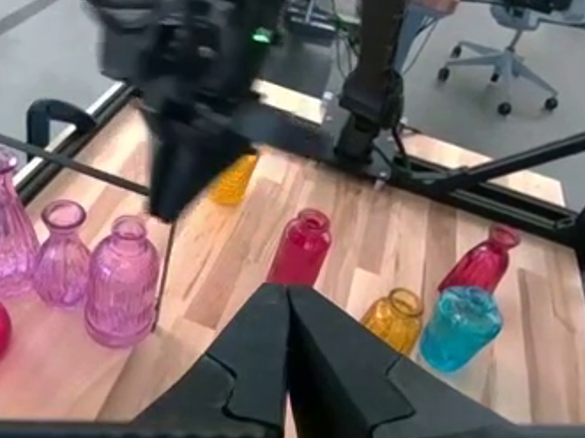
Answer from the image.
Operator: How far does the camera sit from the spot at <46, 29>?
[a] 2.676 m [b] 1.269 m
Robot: [a]
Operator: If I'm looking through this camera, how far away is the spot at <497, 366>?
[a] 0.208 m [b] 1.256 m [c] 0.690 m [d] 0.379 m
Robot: [c]
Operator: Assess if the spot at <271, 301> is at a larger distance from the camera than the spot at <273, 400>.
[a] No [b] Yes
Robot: [b]
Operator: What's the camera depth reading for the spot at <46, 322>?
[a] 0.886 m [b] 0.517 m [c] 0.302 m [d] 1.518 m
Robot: [b]
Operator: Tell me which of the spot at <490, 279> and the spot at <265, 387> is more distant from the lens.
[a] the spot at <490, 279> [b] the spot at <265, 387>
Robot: [a]
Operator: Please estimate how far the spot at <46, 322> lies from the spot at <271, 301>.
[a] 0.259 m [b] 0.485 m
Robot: [b]
